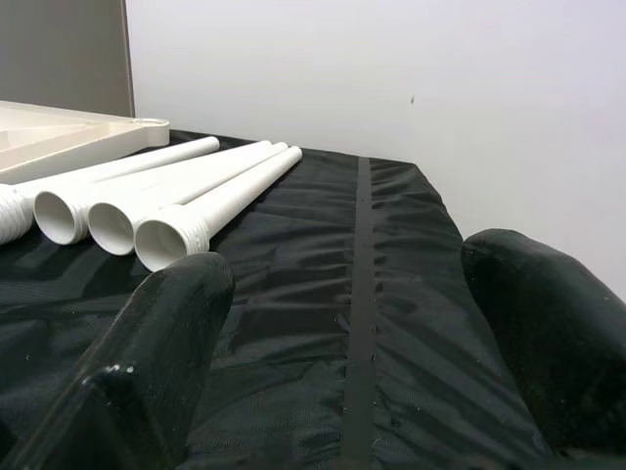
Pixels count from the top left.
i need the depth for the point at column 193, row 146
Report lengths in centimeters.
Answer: ~50.0 centimeters
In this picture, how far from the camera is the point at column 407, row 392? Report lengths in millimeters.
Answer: ~183 millimeters
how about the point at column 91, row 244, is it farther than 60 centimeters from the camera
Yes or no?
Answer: No
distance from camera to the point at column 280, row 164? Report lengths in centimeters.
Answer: ~48.7 centimeters
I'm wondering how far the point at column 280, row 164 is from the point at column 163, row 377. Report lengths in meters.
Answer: ~0.437 meters
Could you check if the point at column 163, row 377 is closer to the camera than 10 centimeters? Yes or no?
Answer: Yes
